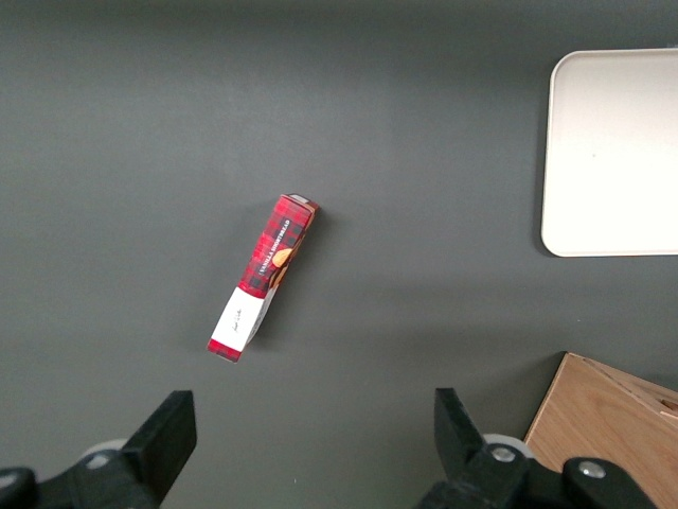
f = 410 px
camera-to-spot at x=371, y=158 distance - 54.3 cm
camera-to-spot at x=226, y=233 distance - 55.8 cm
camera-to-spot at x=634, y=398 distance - 43.6 cm
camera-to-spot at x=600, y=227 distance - 56.0 cm
